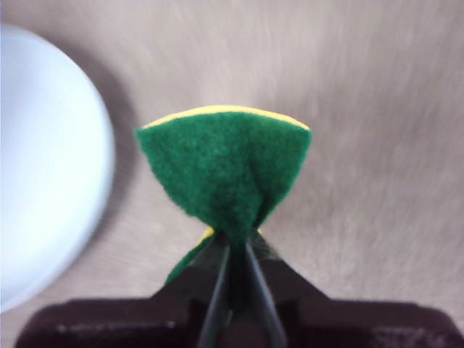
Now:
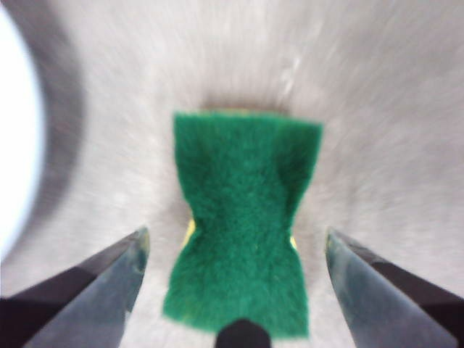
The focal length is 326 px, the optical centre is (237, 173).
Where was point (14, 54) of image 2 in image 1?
[91, 112]
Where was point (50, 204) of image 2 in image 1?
[101, 228]
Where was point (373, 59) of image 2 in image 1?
[359, 127]
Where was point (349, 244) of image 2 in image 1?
on the gripper
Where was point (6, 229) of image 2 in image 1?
[68, 244]
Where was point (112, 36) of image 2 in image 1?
[162, 102]
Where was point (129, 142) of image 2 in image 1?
hidden
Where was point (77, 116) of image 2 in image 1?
[130, 160]
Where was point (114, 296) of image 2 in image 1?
on the gripper
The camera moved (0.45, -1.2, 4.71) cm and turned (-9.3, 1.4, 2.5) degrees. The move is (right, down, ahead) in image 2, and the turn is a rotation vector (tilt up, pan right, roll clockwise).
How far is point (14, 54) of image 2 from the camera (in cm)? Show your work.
Same point in image 1: (91, 112)
Lens distortion: small
Without the rotation = (91, 112) rotated by (9.3, -1.4, -2.5) degrees = (71, 61)
Shift in x = 71 - 14 = 57 px
Pixels from centre = 71 - 237 = -166 px
Depth = (focal length · move right - pixels from centre · move ahead) / shift = (326 · 0.45 - (-166) · 4.71) / 57 = (146.7 - (-781.86)) / 57 = 928.56 / 57 = 16.3 cm
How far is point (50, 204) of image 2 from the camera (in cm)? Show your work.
Same point in image 1: (101, 228)
Lens distortion: small
Without the rotation = (101, 228) rotated by (9.3, -1.4, -2.5) degrees = (95, 181)
Shift in x = 95 - 50 = 45 px
Pixels from centre = 95 - 237 = -142 px
Depth = (focal length · move right - pixels from centre · move ahead) / shift = (326 · 0.45 - (-142) · 4.71) / 45 = (146.7 - (-668.82)) / 45 = 815.52 / 45 = 18.1 cm
